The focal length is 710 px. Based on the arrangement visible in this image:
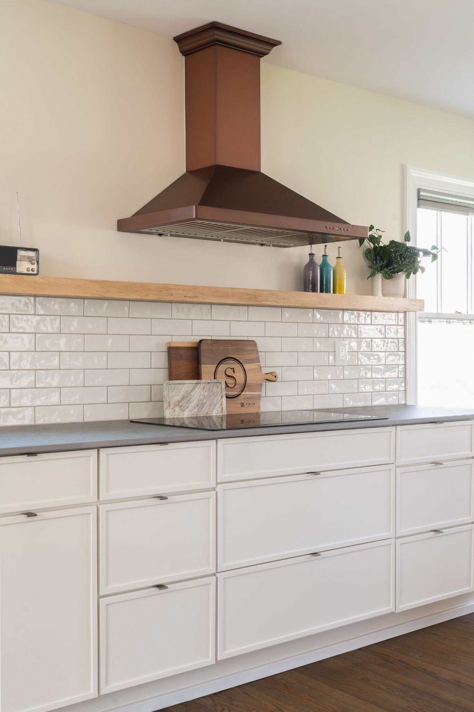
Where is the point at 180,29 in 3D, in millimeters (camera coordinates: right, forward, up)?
(-247, 3113, 1431)

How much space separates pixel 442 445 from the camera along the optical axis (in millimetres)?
3299

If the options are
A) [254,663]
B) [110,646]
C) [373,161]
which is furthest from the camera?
[373,161]

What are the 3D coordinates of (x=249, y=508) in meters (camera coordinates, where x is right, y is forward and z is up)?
(0.05, 2.64, -0.57)

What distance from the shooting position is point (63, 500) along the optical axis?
2.22 metres

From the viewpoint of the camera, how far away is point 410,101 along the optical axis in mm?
4082

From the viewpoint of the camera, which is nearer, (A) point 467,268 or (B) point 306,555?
(B) point 306,555

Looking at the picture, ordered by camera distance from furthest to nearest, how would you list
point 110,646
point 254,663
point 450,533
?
point 450,533
point 254,663
point 110,646

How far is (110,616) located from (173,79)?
2.29 m

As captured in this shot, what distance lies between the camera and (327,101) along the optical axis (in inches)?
148

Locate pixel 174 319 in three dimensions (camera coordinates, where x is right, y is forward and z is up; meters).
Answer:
(-0.28, 3.21, 0.16)

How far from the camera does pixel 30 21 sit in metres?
2.82

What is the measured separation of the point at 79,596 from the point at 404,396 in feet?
7.86

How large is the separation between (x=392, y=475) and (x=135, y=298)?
134 cm

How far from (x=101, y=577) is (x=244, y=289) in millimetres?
1447

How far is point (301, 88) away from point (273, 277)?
3.26 ft

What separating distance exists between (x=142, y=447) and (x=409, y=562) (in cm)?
147

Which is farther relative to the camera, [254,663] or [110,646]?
[254,663]

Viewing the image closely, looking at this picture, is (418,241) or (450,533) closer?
(450,533)

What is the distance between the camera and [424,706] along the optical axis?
251 centimetres

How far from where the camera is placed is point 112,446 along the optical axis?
2.31 m

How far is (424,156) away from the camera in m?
4.17

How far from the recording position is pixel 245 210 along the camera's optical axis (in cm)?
282
